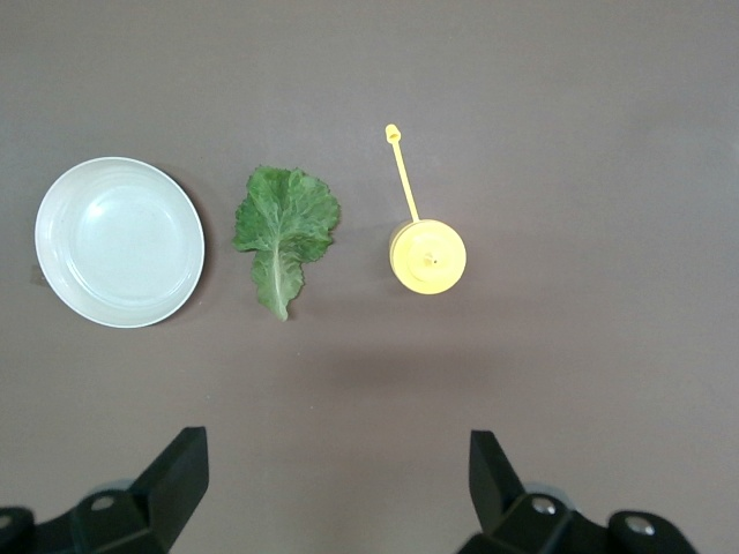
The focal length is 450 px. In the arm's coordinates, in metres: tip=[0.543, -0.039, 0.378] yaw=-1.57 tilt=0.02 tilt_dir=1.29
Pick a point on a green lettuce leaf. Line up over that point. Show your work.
Green lettuce leaf: pixel (289, 210)
Going straight down, the gripper lands at: (367, 294)
Offset right in the picture ≈ -0.089 m
Offset up in the picture ≈ 0.100 m
Picture right, in the arm's axes = (cos(yaw), sin(yaw)) = (cos(-1.57), sin(-1.57)) = (0.001, -1.000)
Picture up, in the arm's axes = (-sin(yaw), cos(yaw)) = (1.000, 0.001)
Move = offset right × picture right + offset up × picture up = -0.089 × (0.001, -1.000) + 0.100 × (1.000, 0.001) = (0.100, 0.089) m
Goal = tip + move = (0.543, -0.039) + (0.100, 0.089) = (0.643, 0.050) m
Distance to move = √(0.100² + 0.089²) = 0.134 m
Lined up before the move (within 0.02 m)? 0.134 ≥ 0.02, so no
